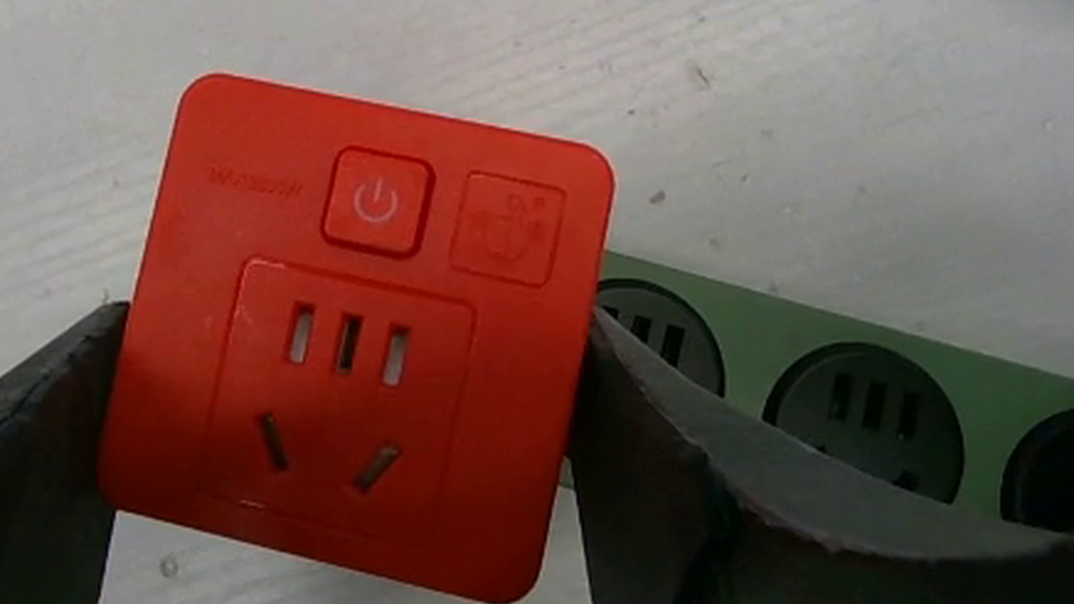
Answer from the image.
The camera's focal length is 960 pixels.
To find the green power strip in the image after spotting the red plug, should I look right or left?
right

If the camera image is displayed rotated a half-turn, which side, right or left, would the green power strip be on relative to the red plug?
left

